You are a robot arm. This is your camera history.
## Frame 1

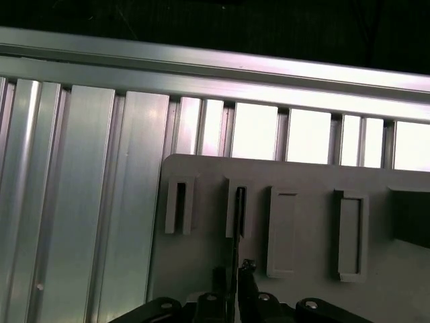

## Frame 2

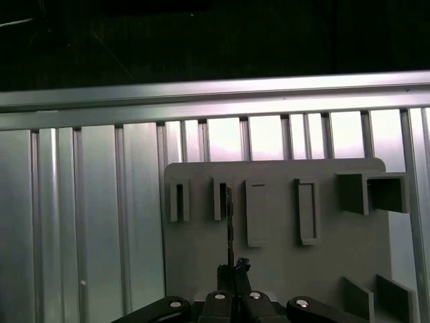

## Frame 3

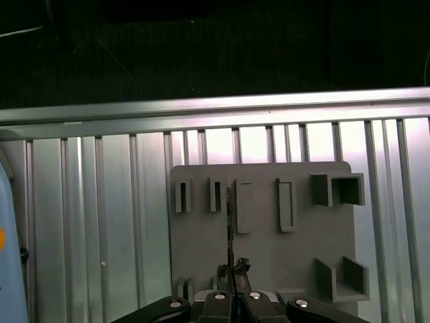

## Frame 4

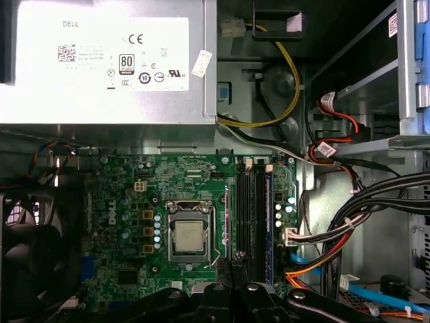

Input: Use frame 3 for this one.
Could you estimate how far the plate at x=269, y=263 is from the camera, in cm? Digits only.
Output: 29.7
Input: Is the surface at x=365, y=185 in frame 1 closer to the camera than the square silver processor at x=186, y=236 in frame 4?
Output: yep
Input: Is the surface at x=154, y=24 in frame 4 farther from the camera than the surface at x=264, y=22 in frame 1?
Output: nope
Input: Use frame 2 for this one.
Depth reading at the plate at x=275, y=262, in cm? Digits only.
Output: 24.1
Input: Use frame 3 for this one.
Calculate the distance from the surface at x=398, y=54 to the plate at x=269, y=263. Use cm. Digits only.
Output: 132.1
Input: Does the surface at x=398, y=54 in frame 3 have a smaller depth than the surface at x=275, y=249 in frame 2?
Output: nope
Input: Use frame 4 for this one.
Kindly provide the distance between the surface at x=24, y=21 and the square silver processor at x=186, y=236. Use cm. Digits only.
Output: 22.2
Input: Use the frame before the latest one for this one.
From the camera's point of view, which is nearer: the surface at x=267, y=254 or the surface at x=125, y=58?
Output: surface at x=267, y=254
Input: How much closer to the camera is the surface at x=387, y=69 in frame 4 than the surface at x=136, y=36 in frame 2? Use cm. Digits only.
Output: 91.6
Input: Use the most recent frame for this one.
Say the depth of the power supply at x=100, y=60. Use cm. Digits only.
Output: 15.1
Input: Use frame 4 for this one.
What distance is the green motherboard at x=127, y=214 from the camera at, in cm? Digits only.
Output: 28.6
